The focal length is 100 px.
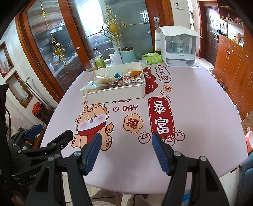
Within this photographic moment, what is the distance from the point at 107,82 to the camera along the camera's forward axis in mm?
476

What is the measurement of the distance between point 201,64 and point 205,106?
0.498 m

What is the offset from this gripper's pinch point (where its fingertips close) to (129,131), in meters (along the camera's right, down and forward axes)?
(0.008, 0.050, 0.234)

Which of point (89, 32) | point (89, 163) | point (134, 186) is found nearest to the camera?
point (89, 163)

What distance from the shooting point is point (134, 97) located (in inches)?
17.80

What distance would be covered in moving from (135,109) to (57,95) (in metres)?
1.349

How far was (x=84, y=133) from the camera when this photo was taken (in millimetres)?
395

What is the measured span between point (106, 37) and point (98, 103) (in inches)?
22.99

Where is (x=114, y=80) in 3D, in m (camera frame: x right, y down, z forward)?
(-0.067, -0.154, 0.496)

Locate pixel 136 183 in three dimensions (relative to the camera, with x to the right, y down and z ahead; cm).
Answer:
(3.1, 23.3, 23.8)

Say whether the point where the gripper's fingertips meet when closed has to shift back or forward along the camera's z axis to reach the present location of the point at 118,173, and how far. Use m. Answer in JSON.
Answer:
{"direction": "forward", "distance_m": 0.139}

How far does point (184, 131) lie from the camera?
31.2 centimetres

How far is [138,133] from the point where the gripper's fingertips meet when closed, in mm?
231

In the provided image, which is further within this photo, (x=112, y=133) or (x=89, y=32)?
(x=89, y=32)

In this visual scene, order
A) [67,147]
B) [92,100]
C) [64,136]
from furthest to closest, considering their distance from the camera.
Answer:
[92,100] > [67,147] > [64,136]

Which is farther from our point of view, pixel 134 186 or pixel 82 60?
pixel 82 60

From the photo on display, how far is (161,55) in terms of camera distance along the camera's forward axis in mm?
649

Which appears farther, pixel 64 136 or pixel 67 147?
pixel 67 147

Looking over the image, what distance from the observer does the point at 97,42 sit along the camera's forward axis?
26.16 inches

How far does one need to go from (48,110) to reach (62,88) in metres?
0.485

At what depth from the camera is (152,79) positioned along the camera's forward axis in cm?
54.5

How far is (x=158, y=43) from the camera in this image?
1.925ft

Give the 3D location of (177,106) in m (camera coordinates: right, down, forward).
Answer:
(0.226, -0.010, 0.386)

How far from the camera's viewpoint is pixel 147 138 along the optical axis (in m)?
0.330

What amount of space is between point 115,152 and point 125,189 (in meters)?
0.142

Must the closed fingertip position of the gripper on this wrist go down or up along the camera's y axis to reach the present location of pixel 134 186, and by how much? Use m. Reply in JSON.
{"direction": "down", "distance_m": 0.206}

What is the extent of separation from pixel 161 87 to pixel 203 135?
319 mm
